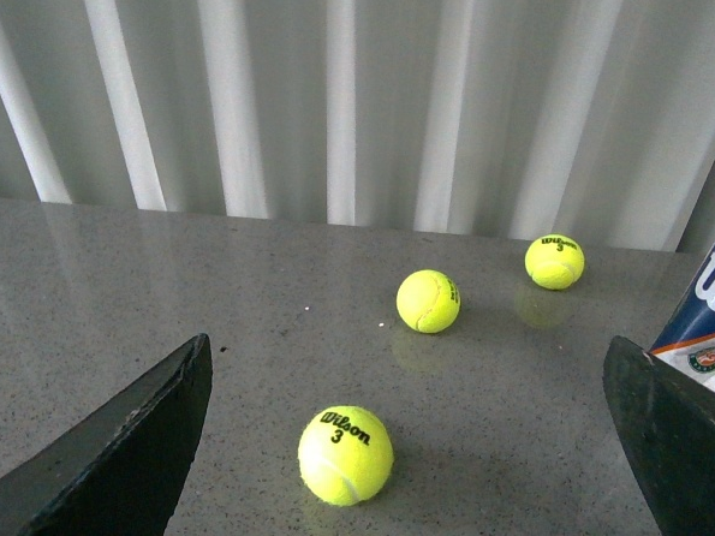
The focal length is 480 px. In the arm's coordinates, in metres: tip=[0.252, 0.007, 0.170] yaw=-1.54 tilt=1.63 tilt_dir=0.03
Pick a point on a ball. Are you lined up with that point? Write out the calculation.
Ball: pixel (345, 454)
Spot straight below the gripper: below the image
Gap right in the image ≈ -0.012 m
Gap up in the image ≈ 0.149 m
Image right, in the arm's axes = (cos(yaw), sin(yaw)) = (cos(-1.54), sin(-1.54)) = (0.031, -1.000)
Image up, in the arm's axes = (-sin(yaw), cos(yaw)) = (1.000, 0.031)
Move = gap right × image right + gap up × image up = -0.012 × (0.031, -1.000) + 0.149 × (1.000, 0.031) = (0.149, 0.017) m
New position = tip + move = (0.252, 0.007) + (0.149, 0.017) = (0.401, 0.024) m
Length of the move = √(0.149² + 0.017²) = 0.150 m
Lined up (within 0.02 m)? 0.150 ≥ 0.02, so no
